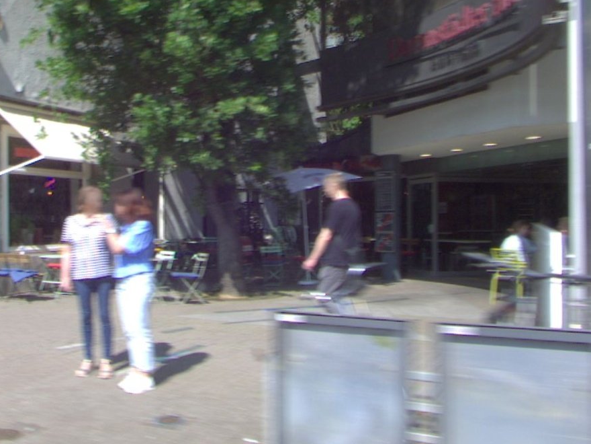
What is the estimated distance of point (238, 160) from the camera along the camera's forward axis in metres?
11.2

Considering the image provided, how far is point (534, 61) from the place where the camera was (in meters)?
8.88

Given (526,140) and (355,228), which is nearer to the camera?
(355,228)

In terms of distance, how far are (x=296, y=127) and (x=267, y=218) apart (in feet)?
34.5

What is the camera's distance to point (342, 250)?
6.90m

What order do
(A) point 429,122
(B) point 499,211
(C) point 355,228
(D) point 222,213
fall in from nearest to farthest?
(C) point 355,228 < (D) point 222,213 < (A) point 429,122 < (B) point 499,211

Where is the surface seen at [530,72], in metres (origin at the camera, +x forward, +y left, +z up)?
(10.51, -3.40, 2.12)

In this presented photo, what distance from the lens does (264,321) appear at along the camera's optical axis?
29.5 ft

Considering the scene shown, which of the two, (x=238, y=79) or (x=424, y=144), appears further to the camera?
(x=424, y=144)

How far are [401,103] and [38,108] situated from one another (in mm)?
6572

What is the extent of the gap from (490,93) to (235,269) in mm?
5003

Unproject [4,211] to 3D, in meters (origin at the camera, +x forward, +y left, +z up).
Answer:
(11.23, 5.24, 0.18)

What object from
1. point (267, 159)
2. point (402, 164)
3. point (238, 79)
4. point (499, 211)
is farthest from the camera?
point (499, 211)

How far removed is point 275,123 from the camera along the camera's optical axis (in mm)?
11577

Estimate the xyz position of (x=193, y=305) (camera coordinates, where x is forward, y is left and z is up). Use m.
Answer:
(10.38, 1.63, -1.28)

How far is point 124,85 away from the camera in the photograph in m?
10.9

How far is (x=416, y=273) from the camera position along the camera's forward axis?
16.1 metres

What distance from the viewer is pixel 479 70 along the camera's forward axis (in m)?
10.2

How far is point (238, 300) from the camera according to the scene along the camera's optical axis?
11114 mm

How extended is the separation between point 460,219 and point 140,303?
1645 centimetres

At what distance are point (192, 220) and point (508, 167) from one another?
25.3 ft

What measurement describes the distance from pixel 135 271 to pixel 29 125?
7.19m
